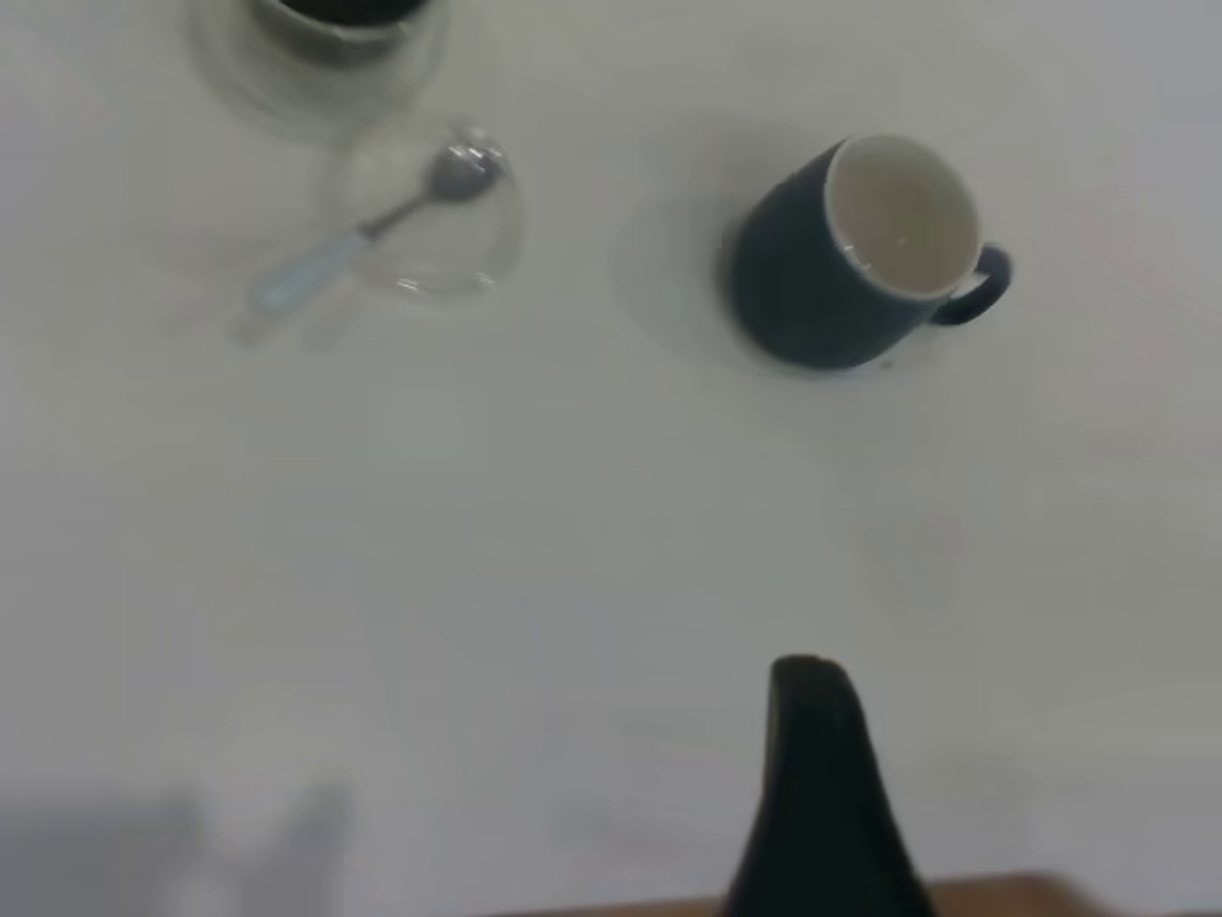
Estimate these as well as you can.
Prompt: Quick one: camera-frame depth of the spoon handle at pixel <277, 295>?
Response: Somewhere near 19.0in.

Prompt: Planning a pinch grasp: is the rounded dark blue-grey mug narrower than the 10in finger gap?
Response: yes

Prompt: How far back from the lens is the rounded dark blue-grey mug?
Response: The camera is 19.6in from the rounded dark blue-grey mug.

